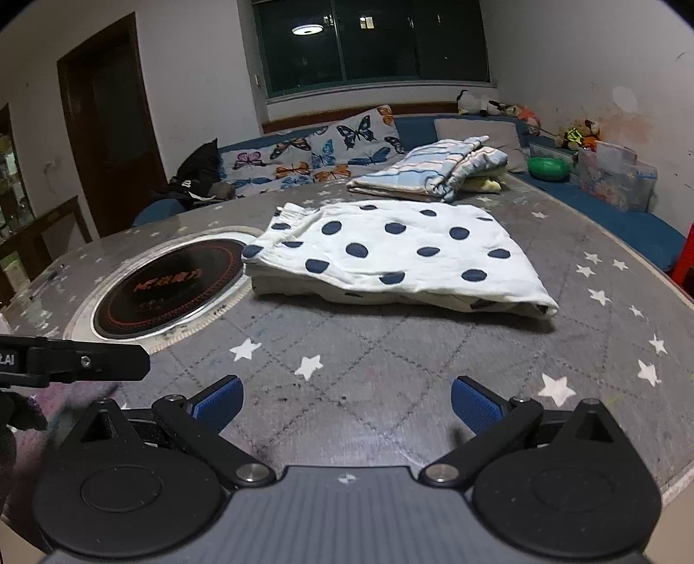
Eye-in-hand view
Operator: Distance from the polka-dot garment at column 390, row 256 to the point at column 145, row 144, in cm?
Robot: 253.0
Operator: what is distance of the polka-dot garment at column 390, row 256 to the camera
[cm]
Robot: 26.7
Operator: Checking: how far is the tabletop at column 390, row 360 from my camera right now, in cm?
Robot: 21.3
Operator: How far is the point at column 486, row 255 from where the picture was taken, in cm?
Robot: 25.4
